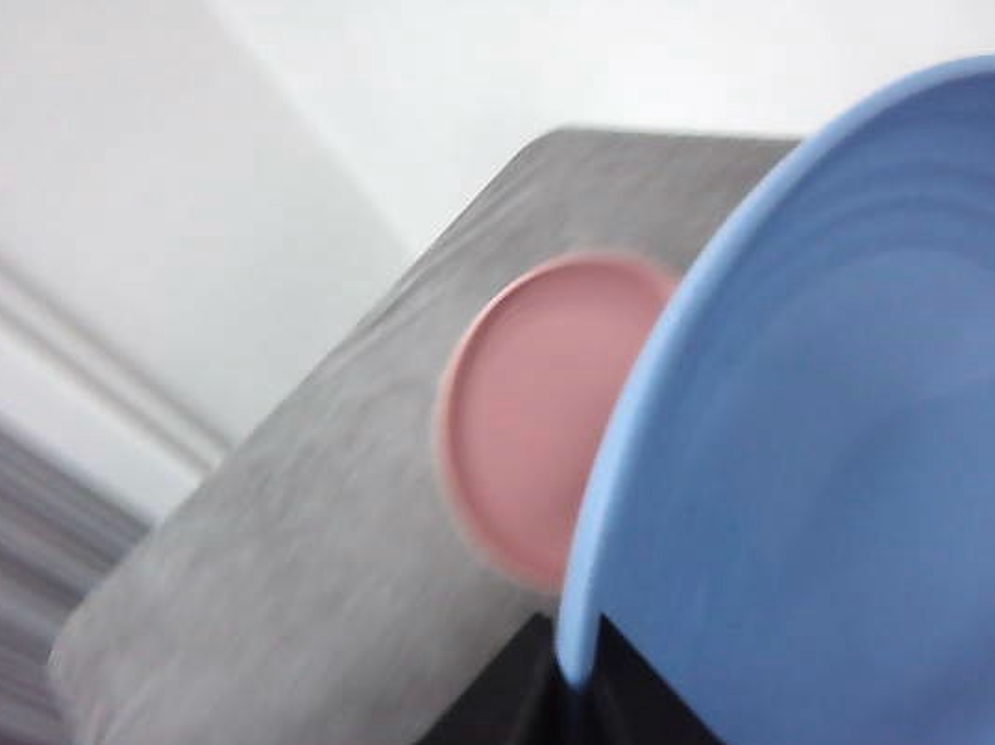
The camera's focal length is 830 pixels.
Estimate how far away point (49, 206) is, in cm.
125.4
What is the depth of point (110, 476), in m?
1.453
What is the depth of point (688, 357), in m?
0.129
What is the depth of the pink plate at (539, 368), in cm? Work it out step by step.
True span ~ 17.0 cm
Edge pixels: (478, 542), (589, 253)
Span in the image = sqrt((589 - 478)**2 + (542 - 253)**2) = 310 px
Distance from the camera = focal length * true span / span in the image = 830 * 17.0 / 310 = 45.5 cm
